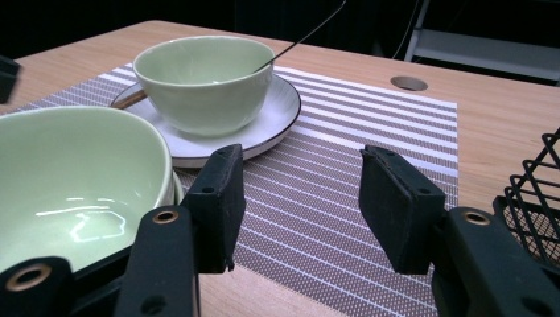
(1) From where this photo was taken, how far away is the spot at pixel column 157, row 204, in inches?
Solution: Roughly 3.4 inches
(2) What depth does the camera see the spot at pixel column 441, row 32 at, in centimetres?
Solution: Roughly 153.1 centimetres
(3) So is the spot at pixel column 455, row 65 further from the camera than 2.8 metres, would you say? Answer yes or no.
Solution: No
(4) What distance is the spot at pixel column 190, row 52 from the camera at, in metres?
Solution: Roughly 0.295 metres
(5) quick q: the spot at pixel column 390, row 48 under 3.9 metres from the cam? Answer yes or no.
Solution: Yes
